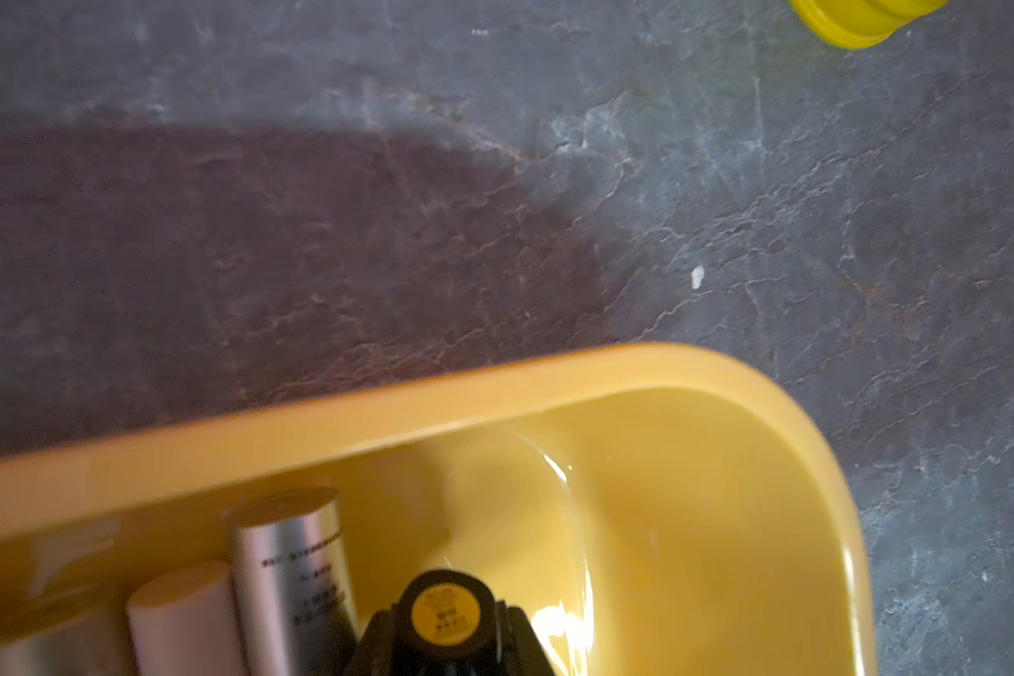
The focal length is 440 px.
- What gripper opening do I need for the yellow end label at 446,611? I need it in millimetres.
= 12
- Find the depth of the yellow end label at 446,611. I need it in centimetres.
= 8.1
